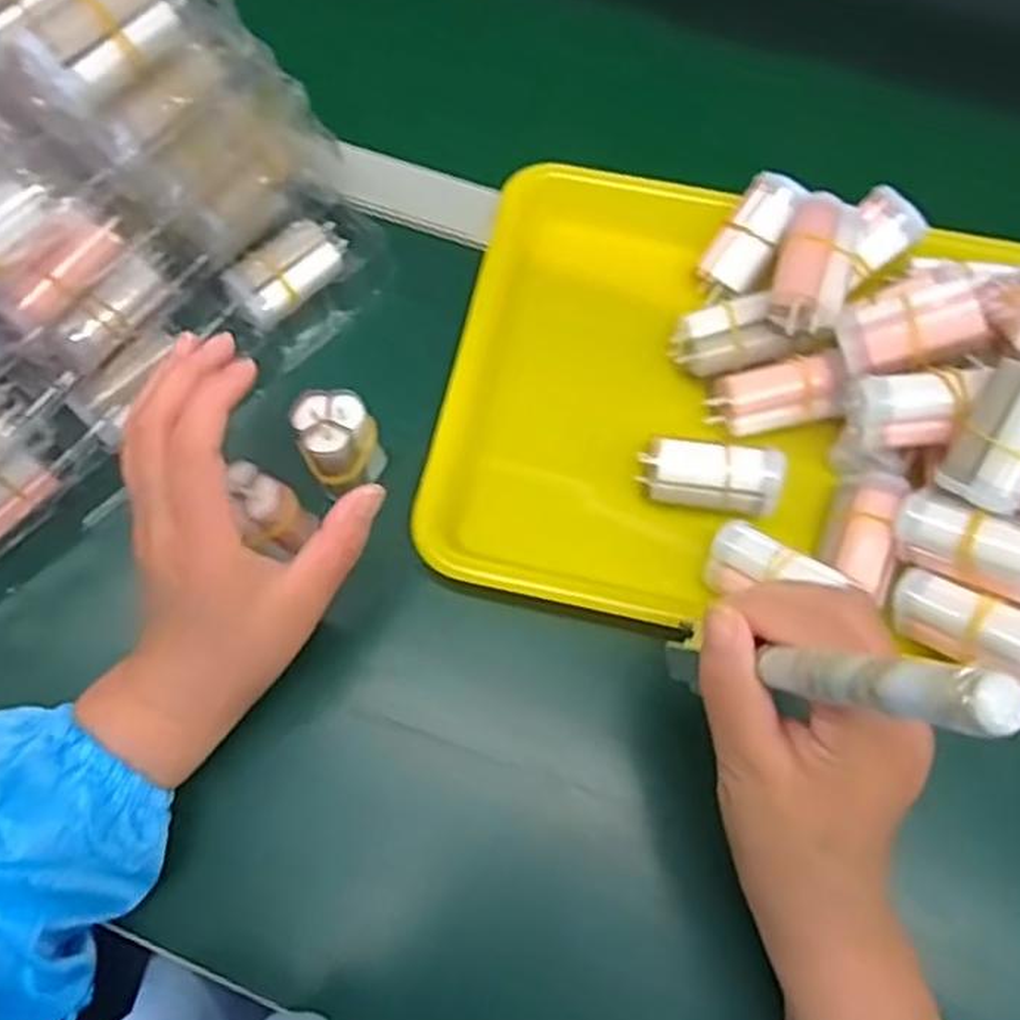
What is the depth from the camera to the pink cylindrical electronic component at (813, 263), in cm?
44.5
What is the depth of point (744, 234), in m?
0.47
